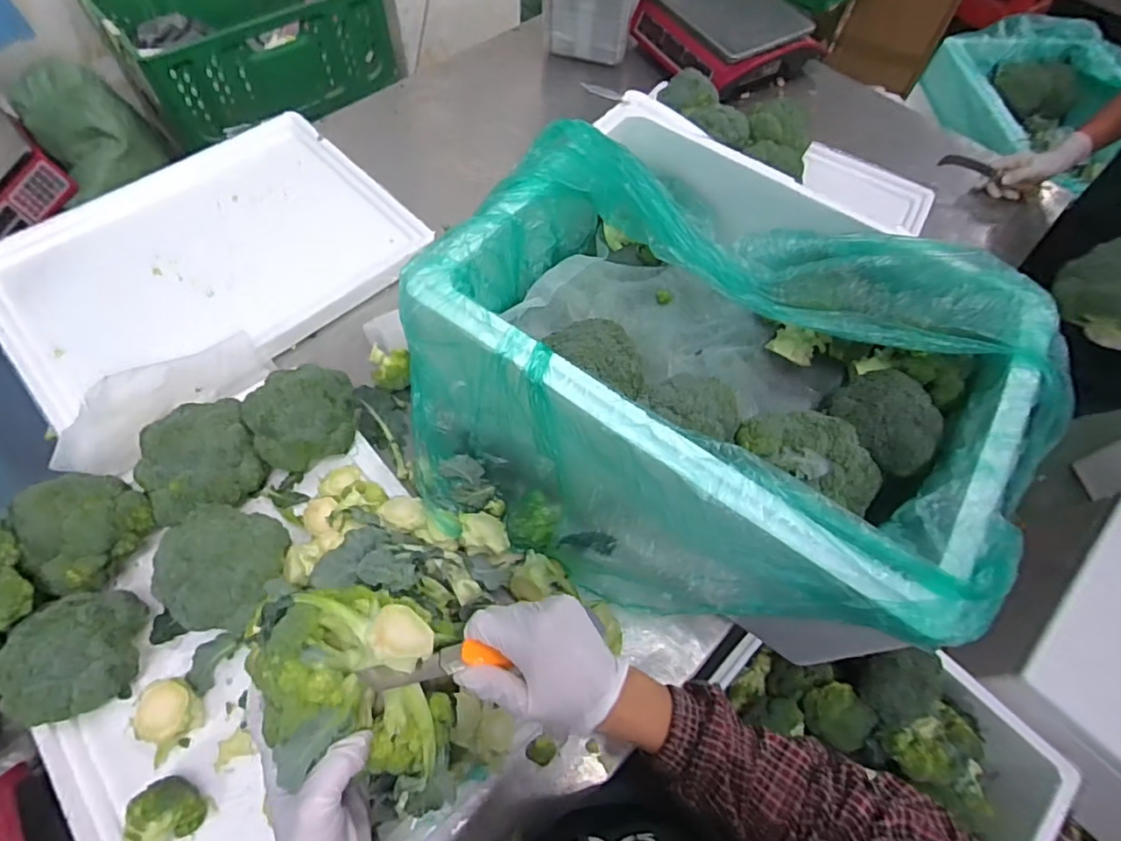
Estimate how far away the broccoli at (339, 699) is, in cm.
37.2
